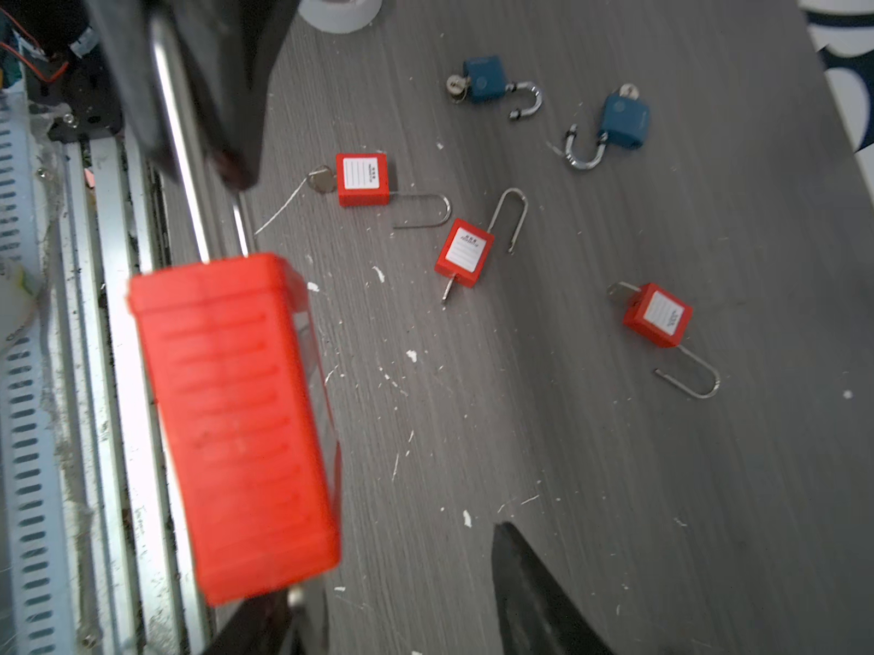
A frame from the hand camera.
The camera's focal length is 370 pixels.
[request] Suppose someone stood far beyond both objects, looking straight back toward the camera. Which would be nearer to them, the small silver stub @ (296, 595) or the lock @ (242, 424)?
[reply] The small silver stub.
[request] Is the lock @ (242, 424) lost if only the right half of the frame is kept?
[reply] Yes.
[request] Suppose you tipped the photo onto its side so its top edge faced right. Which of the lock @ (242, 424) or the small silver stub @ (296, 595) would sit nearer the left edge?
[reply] The small silver stub.
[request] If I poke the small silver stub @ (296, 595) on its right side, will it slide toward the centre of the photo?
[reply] No.
